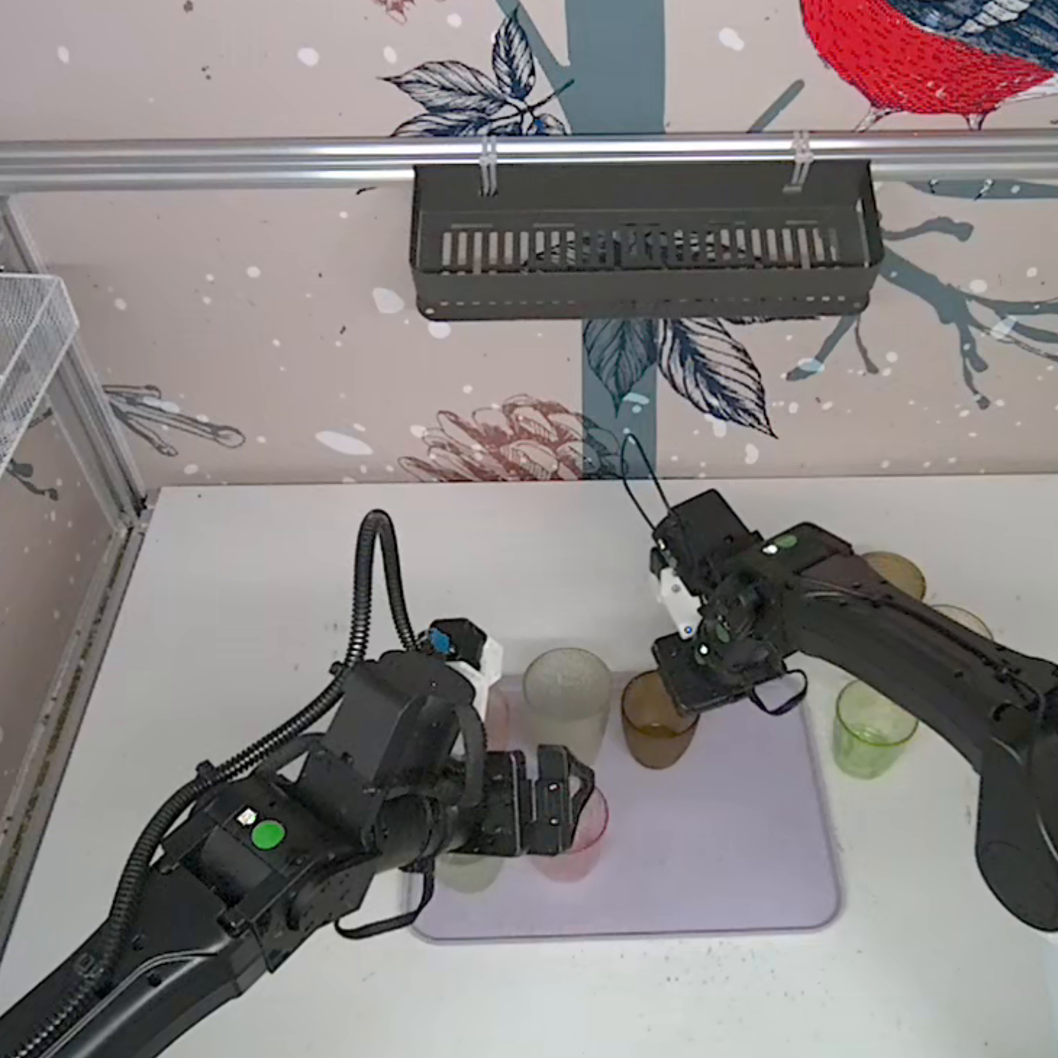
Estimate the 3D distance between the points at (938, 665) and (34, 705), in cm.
92.0
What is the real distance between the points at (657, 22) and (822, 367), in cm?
41.3
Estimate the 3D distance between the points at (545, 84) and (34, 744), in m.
0.814
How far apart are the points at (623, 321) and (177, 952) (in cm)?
81.9
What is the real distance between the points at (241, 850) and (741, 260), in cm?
79.0
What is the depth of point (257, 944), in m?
0.484
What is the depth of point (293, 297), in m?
1.083
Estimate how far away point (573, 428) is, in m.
1.210
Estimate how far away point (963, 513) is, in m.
1.218
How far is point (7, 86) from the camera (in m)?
0.915
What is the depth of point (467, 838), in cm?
64.1
